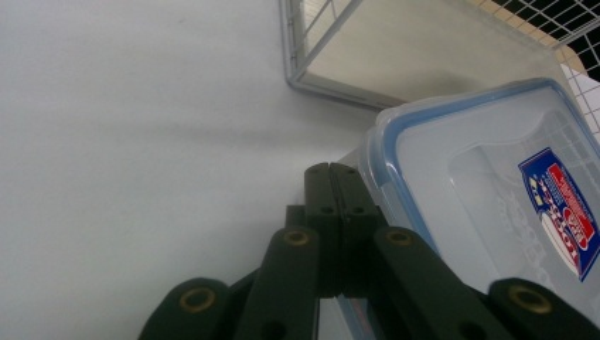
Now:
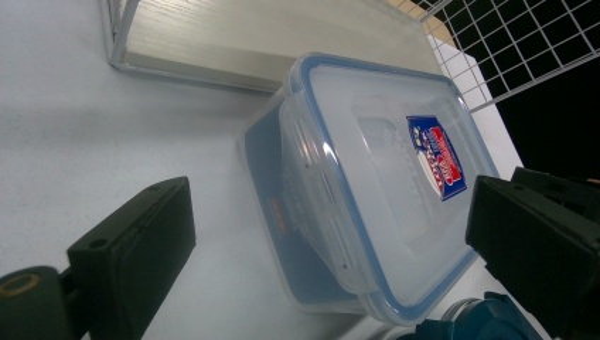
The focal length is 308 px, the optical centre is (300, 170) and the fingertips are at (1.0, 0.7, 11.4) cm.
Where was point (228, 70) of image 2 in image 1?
[377, 91]
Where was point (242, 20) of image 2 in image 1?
[390, 47]
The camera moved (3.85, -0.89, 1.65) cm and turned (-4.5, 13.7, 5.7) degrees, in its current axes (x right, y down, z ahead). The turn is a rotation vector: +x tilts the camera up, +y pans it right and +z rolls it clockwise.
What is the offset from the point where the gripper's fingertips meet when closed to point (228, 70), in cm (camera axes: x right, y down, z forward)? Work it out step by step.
In image 1: (377, 91)
Lens distortion: small
Without the rotation = (377, 91) rotated by (4.5, -13.7, -5.7) degrees = (293, 63)
Disparity in x = 293 - 228 = 65 px
Pixels from centre = 293 - 300 = -7 px
Depth = (focal length · move right - pixels from centre · move ahead) / disparity = (308 · 3.85 - (-7) · 1.65) / 65 = (1185.8 - (-11.55)) / 65 = 1197.35 / 65 = 18.4 cm
Right of the camera = (x - centre x) · depth / focal length = (228 - 300) · 18.4 / 308 = -4.3 cm
Down from the camera = (y - centre y) · depth / focal length = (70 - 170) · 18.4 / 308 = -6.0 cm
From the fingertips = (right, down, depth) - fingertips = (-4.3, -6.0, 18.4) - (1.0, 0.7, 11.4) = (-5.3, -6.7, 7.0) cm
Between the fingers? no
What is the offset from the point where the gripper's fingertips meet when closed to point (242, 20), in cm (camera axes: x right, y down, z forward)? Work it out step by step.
In image 1: (390, 47)
Lens distortion: small
Without the rotation = (390, 47) rotated by (4.5, -13.7, -5.7) degrees = (302, 18)
Disparity in x = 302 - 242 = 60 px
Pixels from centre = 302 - 300 = 2 px
Depth = (focal length · move right - pixels from centre · move ahead) / disparity = (308 · 3.85 - 2 · 1.65) / 60 = (1185.8 - 3.3) / 60 = 1182.5 / 60 = 19.7 cm
Right of the camera = (x - centre x) · depth / focal length = (242 - 300) · 19.7 / 308 = -3.7 cm
Down from the camera = (y - centre y) · depth / focal length = (20 - 170) · 19.7 / 308 = -9.6 cm
From the fingertips = (right, down, depth) - fingertips = (-3.7, -9.6, 19.7) - (1.0, 0.7, 11.4) = (-4.7, -10.3, 8.3) cm
Between the fingers? no
